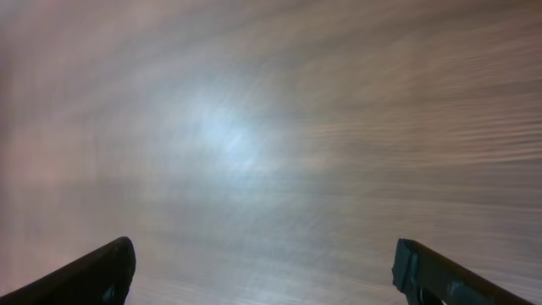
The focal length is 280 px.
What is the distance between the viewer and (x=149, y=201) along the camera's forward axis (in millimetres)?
357

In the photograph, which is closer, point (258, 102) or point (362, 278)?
point (362, 278)

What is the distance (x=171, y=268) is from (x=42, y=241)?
35.0cm

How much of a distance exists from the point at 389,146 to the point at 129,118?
1.113ft

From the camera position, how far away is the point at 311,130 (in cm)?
24.7

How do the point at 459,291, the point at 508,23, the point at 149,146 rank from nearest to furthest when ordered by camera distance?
the point at 459,291 < the point at 508,23 < the point at 149,146

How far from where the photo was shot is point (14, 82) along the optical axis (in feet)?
1.966

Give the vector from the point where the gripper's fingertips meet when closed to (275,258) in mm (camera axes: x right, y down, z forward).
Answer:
(7, 67, 166)

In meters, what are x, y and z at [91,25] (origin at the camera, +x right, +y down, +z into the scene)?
(-0.288, -0.205, 0.444)

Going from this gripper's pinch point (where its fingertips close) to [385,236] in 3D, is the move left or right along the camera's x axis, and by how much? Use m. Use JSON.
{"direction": "right", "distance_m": 0.092}

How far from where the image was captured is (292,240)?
25.3 cm

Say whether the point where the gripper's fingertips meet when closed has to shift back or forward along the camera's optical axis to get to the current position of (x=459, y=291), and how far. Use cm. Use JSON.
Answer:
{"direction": "back", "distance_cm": 2.9}

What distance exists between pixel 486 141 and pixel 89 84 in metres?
0.518

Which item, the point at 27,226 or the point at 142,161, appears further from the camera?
the point at 27,226

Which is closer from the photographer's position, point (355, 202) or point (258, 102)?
point (355, 202)

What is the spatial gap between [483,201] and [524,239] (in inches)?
1.19

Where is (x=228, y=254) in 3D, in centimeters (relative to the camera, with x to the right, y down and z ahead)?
(-4.2, 10.9, 28.9)

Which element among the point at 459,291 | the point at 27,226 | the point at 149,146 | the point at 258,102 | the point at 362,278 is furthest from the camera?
the point at 27,226

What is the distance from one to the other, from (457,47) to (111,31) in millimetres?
448

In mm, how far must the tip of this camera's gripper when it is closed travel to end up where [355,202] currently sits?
149

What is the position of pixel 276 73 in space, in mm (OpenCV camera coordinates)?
(8, -76, 267)

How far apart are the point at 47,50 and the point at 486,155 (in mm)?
692

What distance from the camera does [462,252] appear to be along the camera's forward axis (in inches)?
7.41

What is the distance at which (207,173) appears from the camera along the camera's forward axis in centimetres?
30.7

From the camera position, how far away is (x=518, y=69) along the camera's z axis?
176 millimetres

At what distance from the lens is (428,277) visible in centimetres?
7.7

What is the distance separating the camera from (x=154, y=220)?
1.150ft
